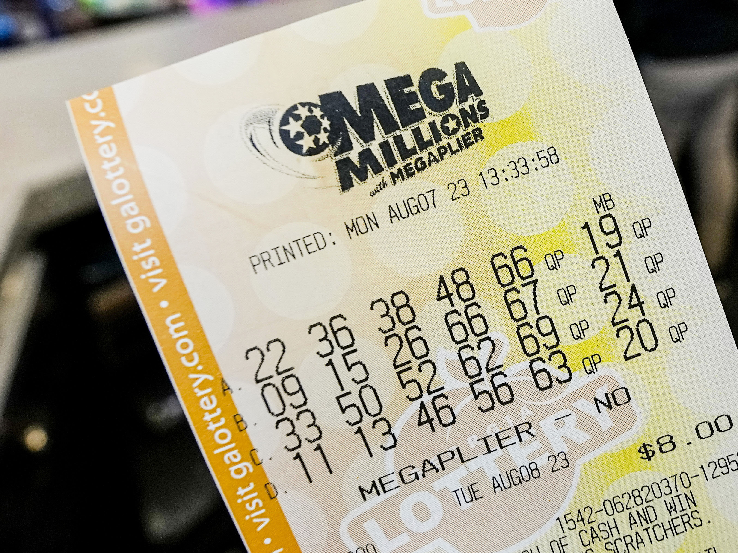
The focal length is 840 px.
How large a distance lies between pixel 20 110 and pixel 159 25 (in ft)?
3.32

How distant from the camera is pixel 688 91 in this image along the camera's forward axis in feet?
8.75

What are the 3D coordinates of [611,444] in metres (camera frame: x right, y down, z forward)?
(0.13, 0.09, 0.44)

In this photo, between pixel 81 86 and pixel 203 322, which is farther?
pixel 81 86

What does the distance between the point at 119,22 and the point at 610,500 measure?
800cm

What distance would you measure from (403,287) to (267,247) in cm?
7

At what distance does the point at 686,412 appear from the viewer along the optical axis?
438mm

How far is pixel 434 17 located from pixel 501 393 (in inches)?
7.8

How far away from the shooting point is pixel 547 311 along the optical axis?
436mm

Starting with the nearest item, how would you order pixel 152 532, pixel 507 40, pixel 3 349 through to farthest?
1. pixel 507 40
2. pixel 3 349
3. pixel 152 532

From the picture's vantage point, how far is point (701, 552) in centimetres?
45

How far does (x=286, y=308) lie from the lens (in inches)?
17.2

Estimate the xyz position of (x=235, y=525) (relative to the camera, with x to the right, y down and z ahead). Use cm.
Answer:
(-6, 11, 39)

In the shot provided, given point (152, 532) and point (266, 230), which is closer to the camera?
point (266, 230)

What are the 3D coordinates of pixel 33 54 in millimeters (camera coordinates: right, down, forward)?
(-1011, -692, 2753)

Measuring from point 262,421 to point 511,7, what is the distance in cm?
24

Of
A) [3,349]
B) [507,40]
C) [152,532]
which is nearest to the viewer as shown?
[507,40]

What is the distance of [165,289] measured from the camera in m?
0.43

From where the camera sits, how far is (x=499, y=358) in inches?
17.3

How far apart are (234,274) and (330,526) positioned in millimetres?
140

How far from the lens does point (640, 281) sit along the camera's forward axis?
0.43m

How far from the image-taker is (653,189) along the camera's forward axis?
422mm

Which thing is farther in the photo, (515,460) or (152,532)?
(152,532)
